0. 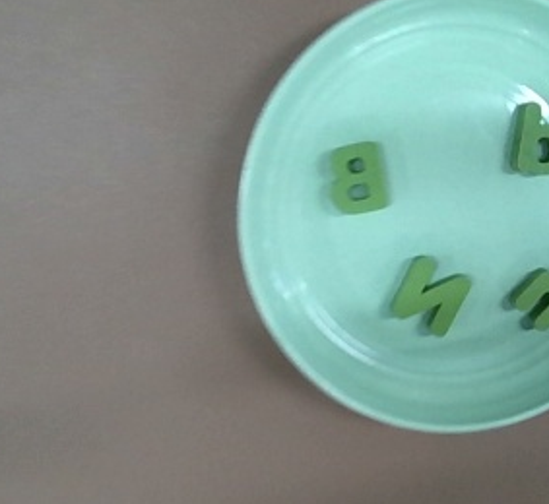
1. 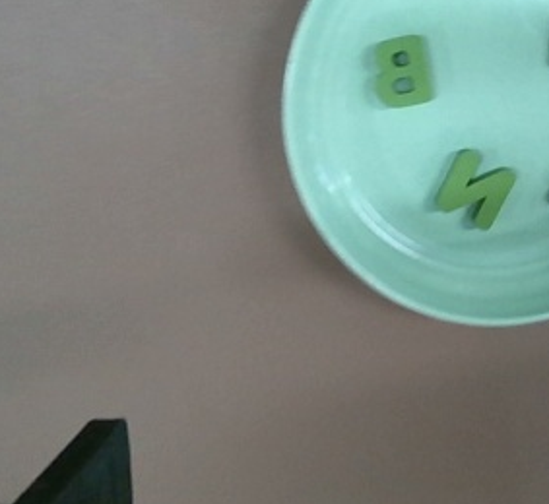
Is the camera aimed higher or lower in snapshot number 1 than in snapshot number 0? lower
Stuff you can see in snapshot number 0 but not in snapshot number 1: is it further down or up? up
